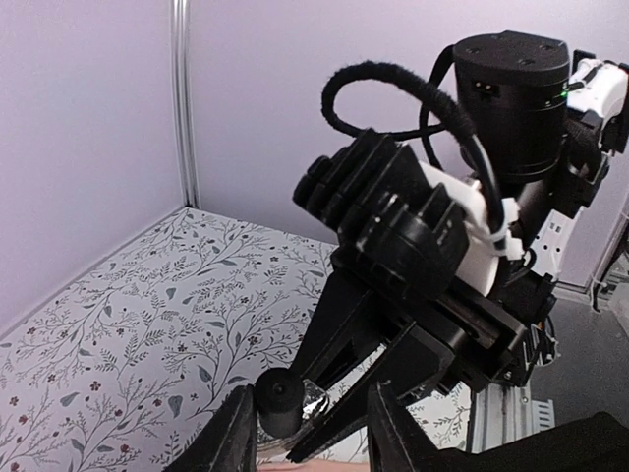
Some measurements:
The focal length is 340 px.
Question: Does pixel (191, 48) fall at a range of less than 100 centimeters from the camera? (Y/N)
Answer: Y.

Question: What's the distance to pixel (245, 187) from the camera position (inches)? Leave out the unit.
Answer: 31.1

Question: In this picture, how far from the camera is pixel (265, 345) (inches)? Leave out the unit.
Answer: 18.1

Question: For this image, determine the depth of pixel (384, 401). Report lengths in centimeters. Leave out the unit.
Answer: 8.2

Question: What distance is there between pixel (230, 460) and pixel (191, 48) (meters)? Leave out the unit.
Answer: 0.818

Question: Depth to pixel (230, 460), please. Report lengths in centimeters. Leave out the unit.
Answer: 6.8

